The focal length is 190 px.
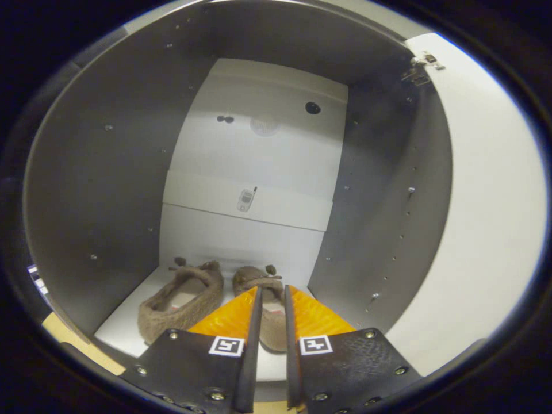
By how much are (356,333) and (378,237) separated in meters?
0.20

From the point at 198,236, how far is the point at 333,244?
27.7 cm

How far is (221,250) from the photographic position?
0.37 meters

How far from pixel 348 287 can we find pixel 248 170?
31.3 cm

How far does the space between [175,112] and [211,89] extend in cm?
13.8

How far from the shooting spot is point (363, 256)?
0.25 metres

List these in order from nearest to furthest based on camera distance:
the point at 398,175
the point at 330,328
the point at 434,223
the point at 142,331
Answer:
1. the point at 330,328
2. the point at 142,331
3. the point at 434,223
4. the point at 398,175

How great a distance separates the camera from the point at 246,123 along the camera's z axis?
0.37m

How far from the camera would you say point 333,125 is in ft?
1.32

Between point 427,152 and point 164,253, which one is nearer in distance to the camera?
point 427,152

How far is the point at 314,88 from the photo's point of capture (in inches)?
15.42

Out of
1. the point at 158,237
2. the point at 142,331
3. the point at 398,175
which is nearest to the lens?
the point at 142,331

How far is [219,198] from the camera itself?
0.37 metres

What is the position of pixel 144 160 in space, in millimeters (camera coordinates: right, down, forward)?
(-200, -85, 229)

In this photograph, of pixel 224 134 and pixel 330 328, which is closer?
pixel 330 328

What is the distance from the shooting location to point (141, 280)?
25.1cm

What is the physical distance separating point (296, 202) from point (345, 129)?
23.8 cm

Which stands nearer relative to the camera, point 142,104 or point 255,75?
point 142,104

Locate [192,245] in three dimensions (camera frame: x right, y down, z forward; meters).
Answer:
(-0.176, 0.090, 0.361)

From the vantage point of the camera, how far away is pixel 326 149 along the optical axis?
40.4 cm

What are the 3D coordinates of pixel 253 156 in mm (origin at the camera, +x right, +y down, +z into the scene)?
(-46, -120, 377)

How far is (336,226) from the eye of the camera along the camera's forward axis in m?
0.36

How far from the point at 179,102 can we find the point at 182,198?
22.4 centimetres
